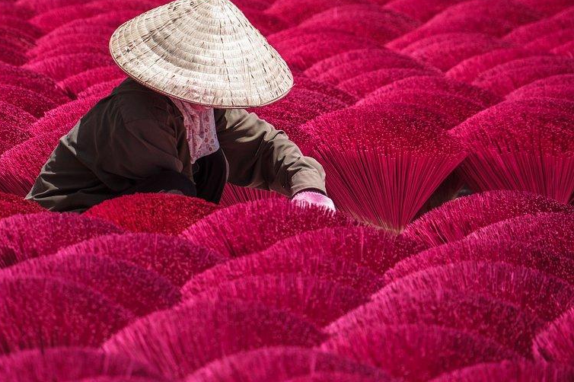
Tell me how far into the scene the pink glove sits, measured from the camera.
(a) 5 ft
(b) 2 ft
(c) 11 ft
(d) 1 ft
c

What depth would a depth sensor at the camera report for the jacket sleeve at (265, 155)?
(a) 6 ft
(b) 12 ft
b

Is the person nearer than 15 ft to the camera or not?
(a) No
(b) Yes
b

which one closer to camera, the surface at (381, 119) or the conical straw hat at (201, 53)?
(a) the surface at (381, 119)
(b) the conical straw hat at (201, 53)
b

